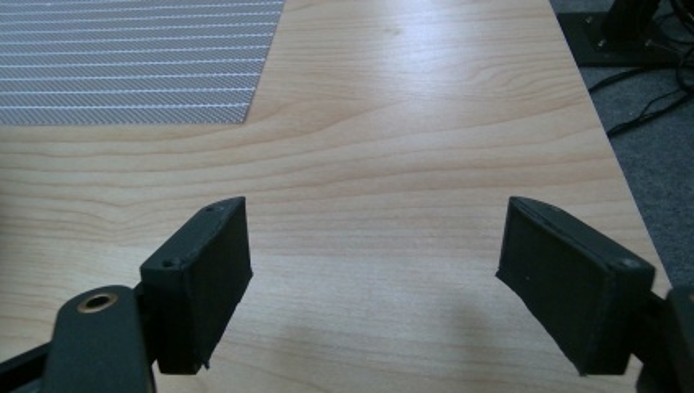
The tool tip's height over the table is 3 centimetres.
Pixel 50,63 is 0 centimetres above the table.
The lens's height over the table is 12 centimetres.
